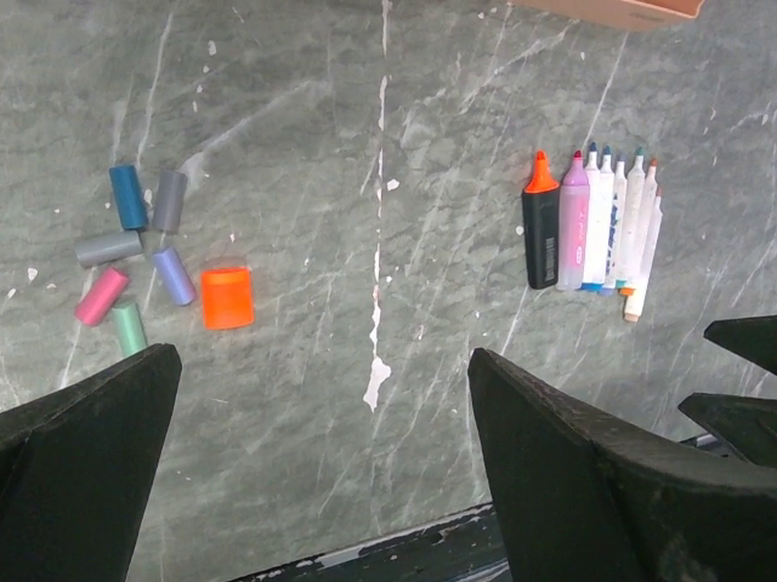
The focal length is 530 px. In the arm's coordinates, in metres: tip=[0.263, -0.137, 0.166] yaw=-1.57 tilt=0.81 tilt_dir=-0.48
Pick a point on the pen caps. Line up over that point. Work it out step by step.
Pen caps: at (174, 274)
Where the gripper would land: (214, 278)
Gap right in the image ≈ -0.021 m
Gap up in the image ≈ 0.003 m
Image right, in the arm's axes = (cos(yaw), sin(yaw)) = (cos(-1.57), sin(-1.57)) = (0.001, -1.000)
Image up, in the arm's axes = (-sin(yaw), cos(yaw)) = (1.000, 0.001)
Move = gap right * image right + gap up * image up = -0.021 * (0.001, -1.000) + 0.003 * (1.000, 0.001) = (0.003, 0.021) m
New position = tip + move = (0.263, -0.137) + (0.003, 0.021) = (0.266, -0.116) m
Distance to move = sqrt(0.003^2 + 0.021^2) = 0.021 m
Lined up to begin with (within 0.02 m)? 0.021 >= 0.02, so no
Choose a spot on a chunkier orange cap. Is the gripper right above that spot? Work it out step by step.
Chunkier orange cap: at (226, 296)
Where the gripper would land: (214, 278)
Gap right in the image ≈ 0.005 m
Gap up in the image ≈ -0.009 m
Image right, in the arm's axes = (cos(yaw), sin(yaw)) = (cos(-1.57), sin(-1.57)) = (0.001, -1.000)
Image up, in the arm's axes = (-sin(yaw), cos(yaw)) = (1.000, 0.001)
Move = gap right * image right + gap up * image up = 0.005 * (0.001, -1.000) + (-0.009) * (1.000, 0.001) = (-0.009, -0.005) m
New position = tip + move = (0.263, -0.137) + (-0.009, -0.005) = (0.254, -0.142) m
Distance to move = sqrt((-0.009)^2 + (-0.005)^2) = 0.010 m
Lined up (within 0.02 m)? 0.010 < 0.02, so yes
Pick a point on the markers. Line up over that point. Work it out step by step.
Markers: at (601, 218)
Where the gripper would land: (214, 278)
Gap right in the image ≈ 0.294 m
Gap up in the image ≈ 0.028 m
Image right, in the arm's axes = (cos(yaw), sin(yaw)) = (cos(-1.57), sin(-1.57)) = (0.001, -1.000)
Image up, in the arm's axes = (-sin(yaw), cos(yaw)) = (1.000, 0.001)
Move = gap right * image right + gap up * image up = 0.294 * (0.001, -1.000) + 0.028 * (1.000, 0.001) = (0.028, -0.294) m
New position = tip + move = (0.263, -0.137) + (0.028, -0.294) = (0.291, -0.431) m
Distance to move = sqrt(0.028^2 + (-0.294)^2) = 0.295 m
Lined up to begin with (within 0.02 m)? 0.295 >= 0.02, so no
